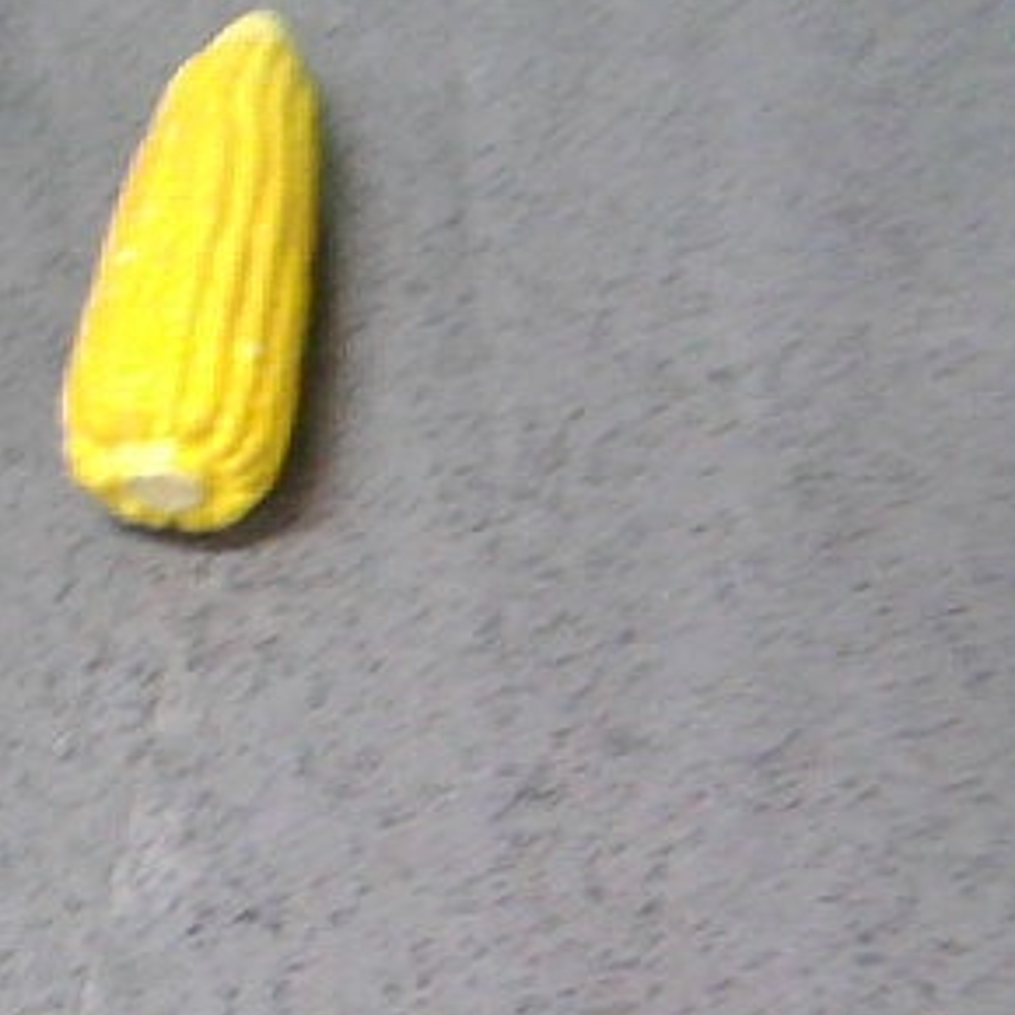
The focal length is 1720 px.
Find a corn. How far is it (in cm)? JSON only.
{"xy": [194, 323], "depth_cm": 38.3}
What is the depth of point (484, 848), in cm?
35.1
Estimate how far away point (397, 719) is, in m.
0.371
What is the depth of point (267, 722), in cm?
37.2
